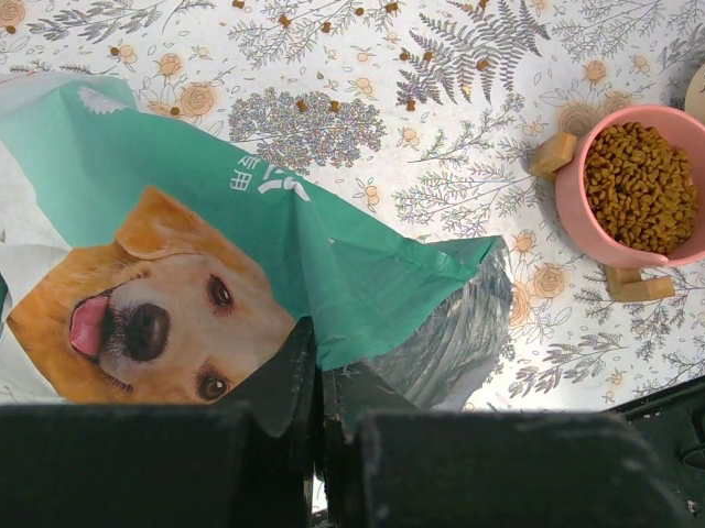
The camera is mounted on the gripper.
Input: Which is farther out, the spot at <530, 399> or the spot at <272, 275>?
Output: spot at <530, 399>
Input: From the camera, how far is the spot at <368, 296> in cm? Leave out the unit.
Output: 14.8
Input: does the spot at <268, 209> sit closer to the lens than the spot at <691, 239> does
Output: yep
